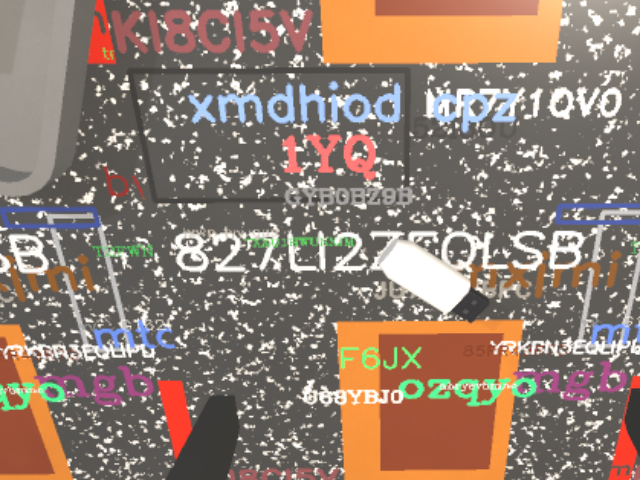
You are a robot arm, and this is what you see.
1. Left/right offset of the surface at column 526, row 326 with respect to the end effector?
2.0 inches to the right
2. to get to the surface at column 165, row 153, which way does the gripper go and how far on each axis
3.5 inches to the left / 0.9 inches up / 3.7 inches forward
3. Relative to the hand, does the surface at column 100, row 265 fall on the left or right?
left
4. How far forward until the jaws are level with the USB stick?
about 3.4 inches
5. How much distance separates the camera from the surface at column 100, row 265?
about 8.0 inches
